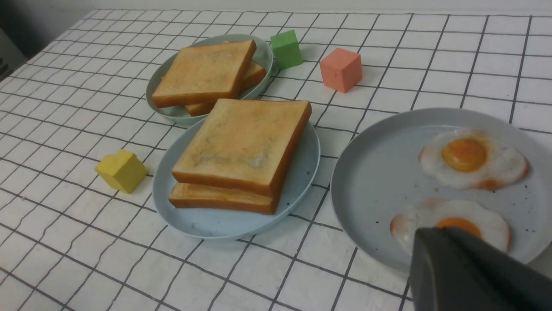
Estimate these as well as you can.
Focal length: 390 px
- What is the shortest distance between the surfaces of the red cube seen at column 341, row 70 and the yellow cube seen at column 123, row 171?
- 9 inches
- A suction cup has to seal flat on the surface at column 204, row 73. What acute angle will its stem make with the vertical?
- 1°
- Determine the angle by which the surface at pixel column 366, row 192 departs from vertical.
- 88°
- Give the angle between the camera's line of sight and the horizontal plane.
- 44°
